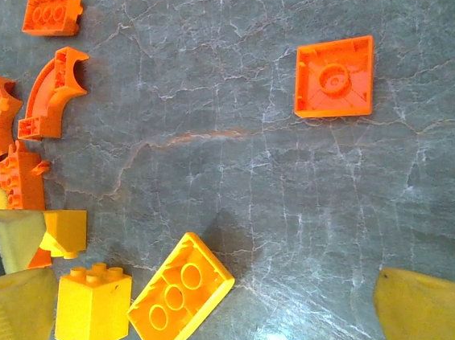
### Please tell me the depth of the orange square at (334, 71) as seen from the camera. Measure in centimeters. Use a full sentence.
From the viewpoint of this photo, the orange square at (334, 71) is 13.9 centimeters away.

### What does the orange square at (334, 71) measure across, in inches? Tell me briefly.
Edge to edge, the orange square at (334, 71) spans 1.2 inches.

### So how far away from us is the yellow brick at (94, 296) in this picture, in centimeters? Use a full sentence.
Looking through the camera, the yellow brick at (94, 296) is about 18.1 centimeters away.

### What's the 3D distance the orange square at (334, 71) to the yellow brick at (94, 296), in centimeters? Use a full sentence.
A string stretched from the orange square at (334, 71) to the yellow brick at (94, 296) would measure 17.6 centimeters.

